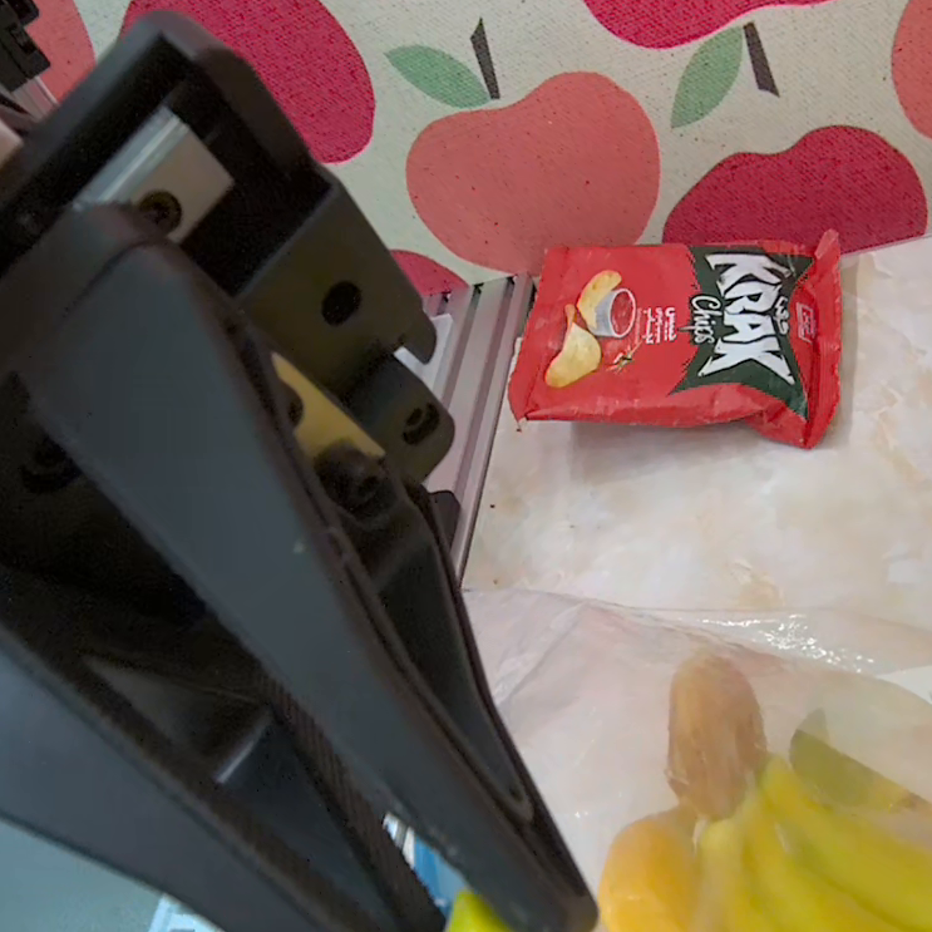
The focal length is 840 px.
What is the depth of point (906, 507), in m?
0.419
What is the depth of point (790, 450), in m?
0.466
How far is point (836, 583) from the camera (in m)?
0.407
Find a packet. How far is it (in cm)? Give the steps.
Position in the image: (670, 334)
Edges: (526, 325), (841, 341)
Size in the image = sqrt((841 - 526)^2 + (341 - 325)^2) = 315 px
Physical size: about 19.0 cm
Distance from the camera = focal length * physical size / size in the image = 840 * 19.0 / 315 = 50.7 cm
